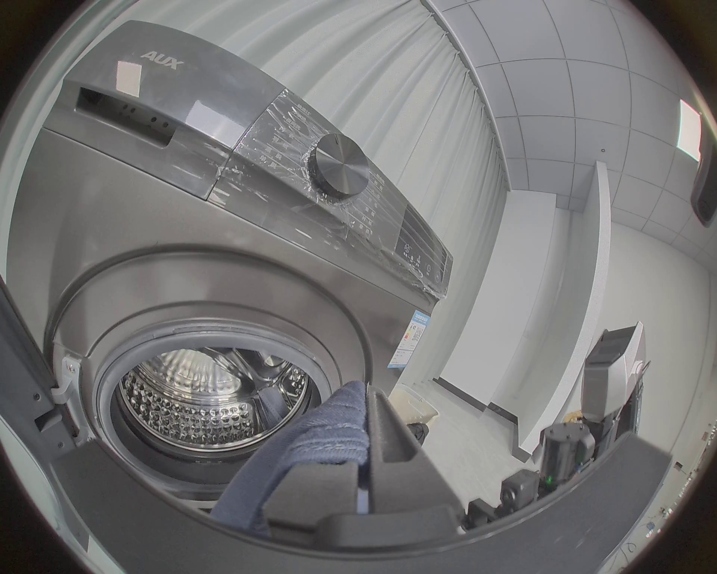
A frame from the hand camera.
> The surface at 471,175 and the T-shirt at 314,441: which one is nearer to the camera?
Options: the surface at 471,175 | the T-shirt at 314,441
the T-shirt at 314,441
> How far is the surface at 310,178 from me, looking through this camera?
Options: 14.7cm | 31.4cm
14.7cm
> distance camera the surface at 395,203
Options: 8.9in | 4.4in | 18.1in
8.9in
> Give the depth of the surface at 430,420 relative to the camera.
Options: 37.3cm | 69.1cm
69.1cm
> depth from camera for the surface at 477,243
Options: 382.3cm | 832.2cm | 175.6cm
175.6cm
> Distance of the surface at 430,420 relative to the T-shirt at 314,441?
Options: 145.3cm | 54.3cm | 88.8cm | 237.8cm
88.8cm
